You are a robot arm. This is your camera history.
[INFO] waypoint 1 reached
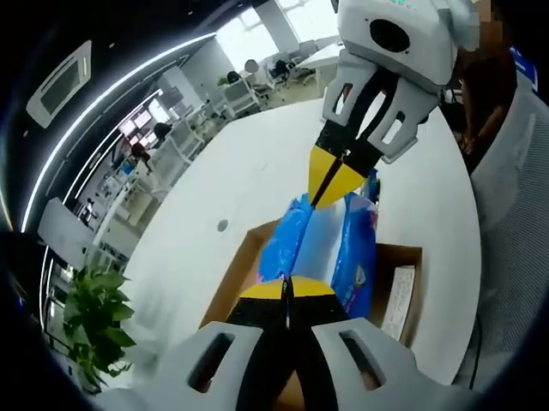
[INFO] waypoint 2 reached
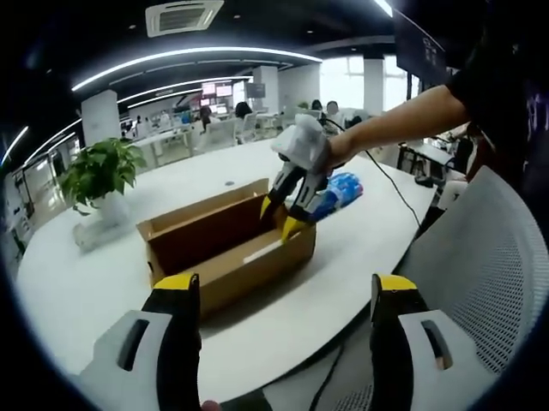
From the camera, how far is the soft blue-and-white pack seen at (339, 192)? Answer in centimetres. The z-distance from the camera to the soft blue-and-white pack seen at (339, 192) is 49.5 cm.
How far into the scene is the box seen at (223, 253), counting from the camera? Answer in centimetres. The range from the camera to the box seen at (223, 253) is 36.8 cm.
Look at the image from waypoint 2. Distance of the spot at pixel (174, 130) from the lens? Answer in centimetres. The spot at pixel (174, 130) has a depth from the camera of 271.1 cm.
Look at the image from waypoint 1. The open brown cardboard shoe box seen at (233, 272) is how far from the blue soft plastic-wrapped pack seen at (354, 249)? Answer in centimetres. The direct distance between the blue soft plastic-wrapped pack seen at (354, 249) and the open brown cardboard shoe box seen at (233, 272) works out to 26.0 cm.
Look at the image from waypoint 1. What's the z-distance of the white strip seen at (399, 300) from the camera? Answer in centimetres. The white strip seen at (399, 300) appears at a camera distance of 15.7 cm.
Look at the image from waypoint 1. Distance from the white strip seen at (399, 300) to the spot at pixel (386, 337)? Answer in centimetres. From the spot at pixel (386, 337) to the white strip seen at (399, 300) it is 16.6 cm.
